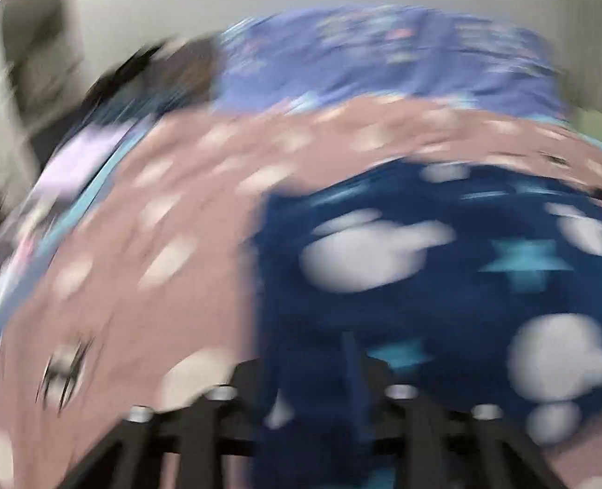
Of the pair the pink spotted blanket seen at (139, 281) and the spot at (442, 94), the one farther out is the spot at (442, 94).
Of the pair the fleece seen at (456, 281) and the spot at (68, 322), the one farther out is the spot at (68, 322).
Of the pair the spot at (93, 337) and the spot at (299, 132), the one farther out is the spot at (299, 132).
The camera is separated from the spot at (423, 189) by 25.8cm.
The range from the camera to the spot at (348, 206) is 25.7cm.
As the crow flies, the spot at (299, 132) to the pink spotted blanket seen at (139, 281) is 54.7cm.
